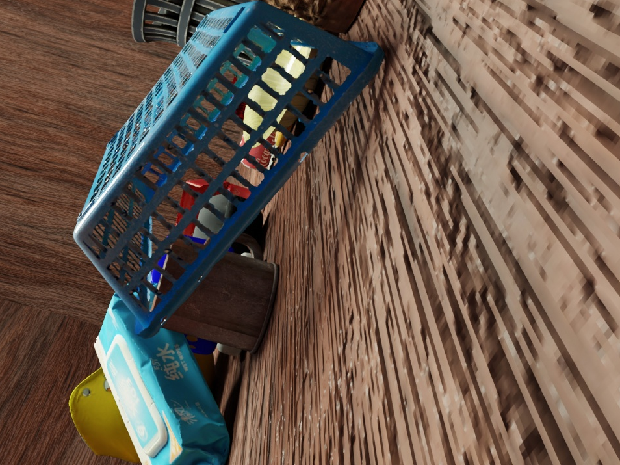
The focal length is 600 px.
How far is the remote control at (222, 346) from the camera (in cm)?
65.8
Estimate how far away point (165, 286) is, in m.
0.651
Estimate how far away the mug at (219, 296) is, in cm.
58.0
